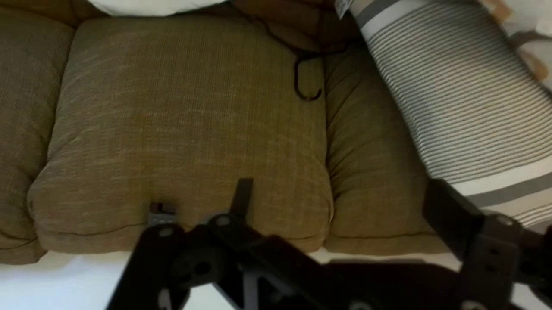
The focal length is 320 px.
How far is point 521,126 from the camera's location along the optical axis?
1.675 ft

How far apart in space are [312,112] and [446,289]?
57.0cm

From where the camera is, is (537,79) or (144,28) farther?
(144,28)

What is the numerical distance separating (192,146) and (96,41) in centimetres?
30.3

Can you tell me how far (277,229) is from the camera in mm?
580

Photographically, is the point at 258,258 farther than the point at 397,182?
No

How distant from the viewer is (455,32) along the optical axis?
529 millimetres

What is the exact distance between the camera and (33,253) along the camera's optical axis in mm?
594

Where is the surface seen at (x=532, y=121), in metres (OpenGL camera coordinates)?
(0.408, 0.056, -0.508)

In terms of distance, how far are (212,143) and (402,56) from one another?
0.370 metres

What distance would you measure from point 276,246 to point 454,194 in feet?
0.289

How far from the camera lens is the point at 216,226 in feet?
0.364

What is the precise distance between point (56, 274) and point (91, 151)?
0.338 meters

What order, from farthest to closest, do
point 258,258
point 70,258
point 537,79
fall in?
1. point 70,258
2. point 537,79
3. point 258,258

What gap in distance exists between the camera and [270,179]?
0.558 meters

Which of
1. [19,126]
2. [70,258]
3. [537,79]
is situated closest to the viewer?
[537,79]

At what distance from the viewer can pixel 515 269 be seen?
0.277ft

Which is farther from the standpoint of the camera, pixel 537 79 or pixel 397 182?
pixel 397 182

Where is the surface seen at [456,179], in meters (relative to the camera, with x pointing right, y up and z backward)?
(0.310, -0.041, -0.550)

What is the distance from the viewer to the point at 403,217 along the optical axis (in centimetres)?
63.8

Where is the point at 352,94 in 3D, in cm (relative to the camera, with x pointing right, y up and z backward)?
(16.1, 13.3, -68.4)

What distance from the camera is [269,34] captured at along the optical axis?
0.649m

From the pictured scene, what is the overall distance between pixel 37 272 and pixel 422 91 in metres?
0.844
